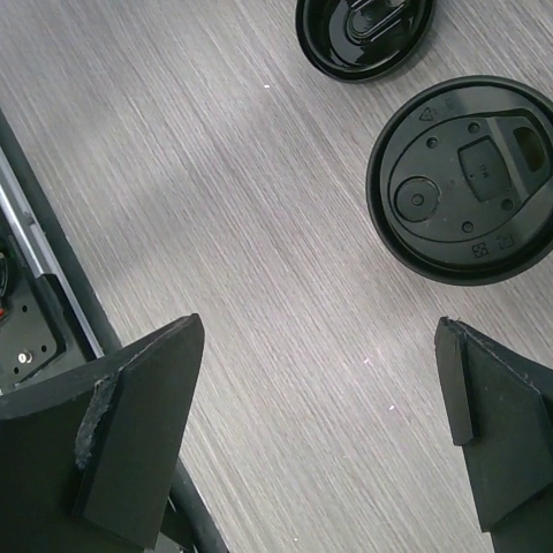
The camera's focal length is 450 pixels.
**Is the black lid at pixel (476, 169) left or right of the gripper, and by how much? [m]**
0.062 meters right

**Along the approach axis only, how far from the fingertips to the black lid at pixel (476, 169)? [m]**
0.066 meters

